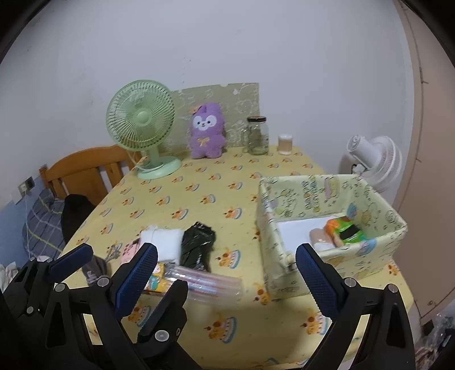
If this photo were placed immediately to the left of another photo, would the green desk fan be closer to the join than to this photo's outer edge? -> No.
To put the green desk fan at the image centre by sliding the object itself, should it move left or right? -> Right.
